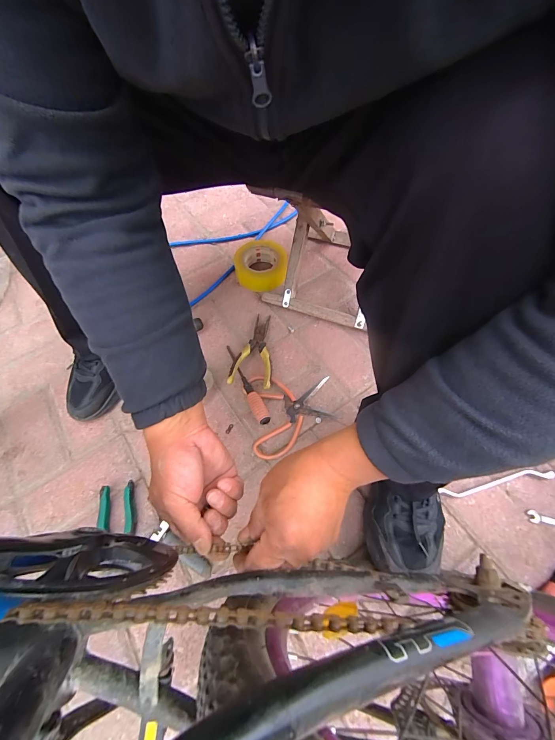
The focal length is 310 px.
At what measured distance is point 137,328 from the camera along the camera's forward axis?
11.28 inches

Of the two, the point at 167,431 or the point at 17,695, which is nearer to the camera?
the point at 17,695

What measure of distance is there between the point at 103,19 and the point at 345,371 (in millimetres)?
561

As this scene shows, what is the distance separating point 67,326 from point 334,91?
525 millimetres

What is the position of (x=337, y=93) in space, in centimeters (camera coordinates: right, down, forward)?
(3.6, -16.5, 18.2)

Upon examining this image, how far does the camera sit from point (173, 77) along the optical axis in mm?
192

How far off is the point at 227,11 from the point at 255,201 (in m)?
0.852

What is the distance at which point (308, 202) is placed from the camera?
19.41 inches

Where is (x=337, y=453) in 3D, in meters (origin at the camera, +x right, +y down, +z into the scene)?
(0.053, 0.074, 0.273)

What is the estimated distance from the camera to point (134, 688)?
0.222 meters

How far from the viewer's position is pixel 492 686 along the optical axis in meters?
0.236

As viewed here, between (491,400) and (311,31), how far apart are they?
0.226 metres

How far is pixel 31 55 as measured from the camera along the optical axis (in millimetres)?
180

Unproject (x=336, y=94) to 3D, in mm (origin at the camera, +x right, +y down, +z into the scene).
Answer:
(35, -165, 183)

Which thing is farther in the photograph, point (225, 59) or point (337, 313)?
point (337, 313)

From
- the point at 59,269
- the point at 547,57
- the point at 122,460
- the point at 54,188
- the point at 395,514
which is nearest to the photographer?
the point at 547,57

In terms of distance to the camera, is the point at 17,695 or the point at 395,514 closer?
the point at 17,695

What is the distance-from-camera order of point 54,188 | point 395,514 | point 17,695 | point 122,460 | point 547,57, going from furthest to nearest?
point 122,460 → point 395,514 → point 54,188 → point 17,695 → point 547,57

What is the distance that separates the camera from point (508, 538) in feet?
1.571

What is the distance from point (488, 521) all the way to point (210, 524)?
458mm

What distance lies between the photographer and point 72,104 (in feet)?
0.664

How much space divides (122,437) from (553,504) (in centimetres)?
75.9

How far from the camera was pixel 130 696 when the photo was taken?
22.0 cm
